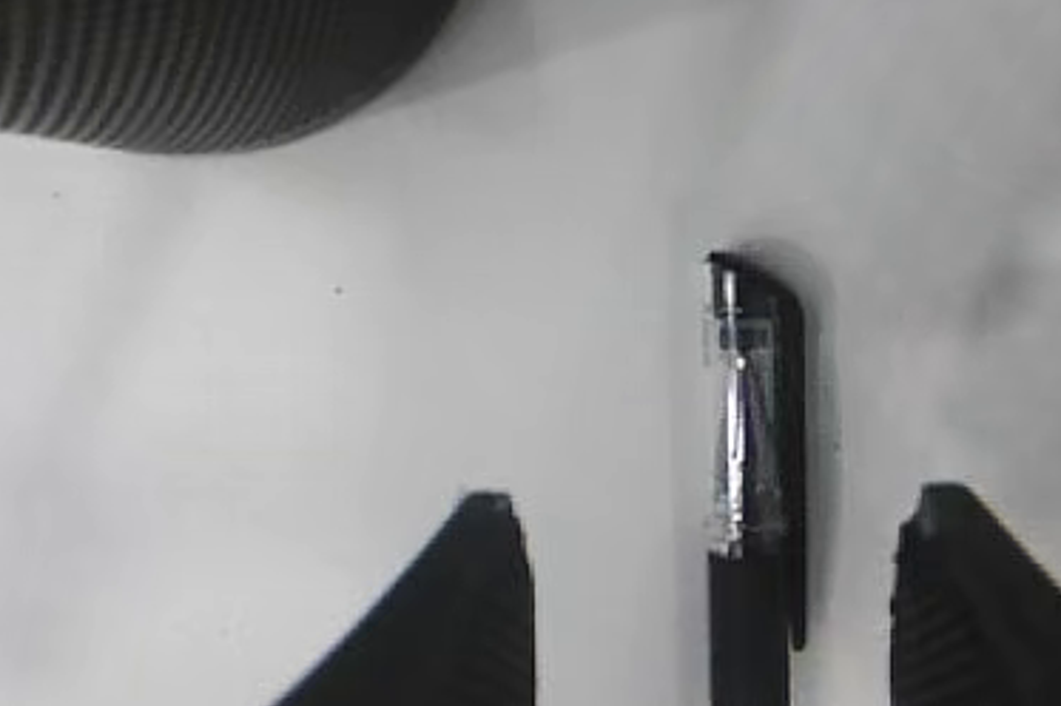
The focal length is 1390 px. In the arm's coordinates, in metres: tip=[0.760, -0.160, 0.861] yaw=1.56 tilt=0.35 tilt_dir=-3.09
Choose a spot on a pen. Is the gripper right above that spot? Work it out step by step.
Pen: pixel (755, 317)
Spot straight below the gripper: (706, 393)
Error right in the image ≈ 0.006 m
Error up in the image ≈ 0.011 m
Image right, in the arm's axes = (cos(yaw), sin(yaw)) = (cos(1.56), sin(1.56)) = (0.011, 1.000)
Image up, in the arm's axes = (-sin(yaw), cos(yaw)) = (-1.000, 0.011)
Move = error right · image right + error up · image up = 0.006 · (0.011, 1.000) + 0.011 · (-1.000, 0.011) = (-0.011, 0.006) m
New position = tip + move = (0.760, -0.160) + (-0.011, 0.006) = (0.749, -0.154) m
Distance to move = √((-0.011)² + 0.006²) = 0.013 m
Lined up (within 0.02 m)? 0.013 < 0.02, so yes
